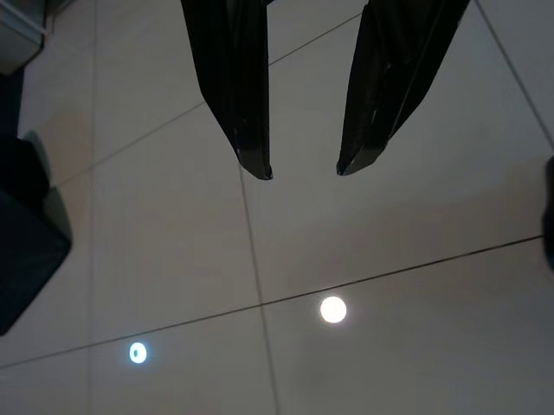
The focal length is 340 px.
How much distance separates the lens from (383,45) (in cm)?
6.9

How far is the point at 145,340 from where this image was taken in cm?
82.8

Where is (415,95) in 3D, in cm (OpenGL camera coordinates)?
(3.0, 2.5, -7.4)

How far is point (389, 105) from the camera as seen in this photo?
0.248 feet

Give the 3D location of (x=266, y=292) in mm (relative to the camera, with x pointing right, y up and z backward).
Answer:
(-21, -168, -718)

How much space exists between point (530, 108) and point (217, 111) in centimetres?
67.4

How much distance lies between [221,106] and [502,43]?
734 millimetres

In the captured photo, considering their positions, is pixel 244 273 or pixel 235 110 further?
pixel 244 273

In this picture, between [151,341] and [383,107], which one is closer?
[383,107]

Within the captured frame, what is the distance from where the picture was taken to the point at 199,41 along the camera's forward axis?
0.07 metres

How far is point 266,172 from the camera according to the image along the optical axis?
0.10 metres

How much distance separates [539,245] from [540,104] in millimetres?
238

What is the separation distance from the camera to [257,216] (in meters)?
0.77

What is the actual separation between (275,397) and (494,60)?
734 millimetres

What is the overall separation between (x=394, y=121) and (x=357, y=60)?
0.02 metres

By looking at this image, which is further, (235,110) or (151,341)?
(151,341)

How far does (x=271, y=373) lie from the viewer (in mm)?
652

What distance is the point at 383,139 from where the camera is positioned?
8.4 centimetres

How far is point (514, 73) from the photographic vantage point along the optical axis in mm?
591

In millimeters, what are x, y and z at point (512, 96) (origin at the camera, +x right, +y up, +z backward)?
(407, 200, -584)

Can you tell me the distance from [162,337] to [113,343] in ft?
0.53
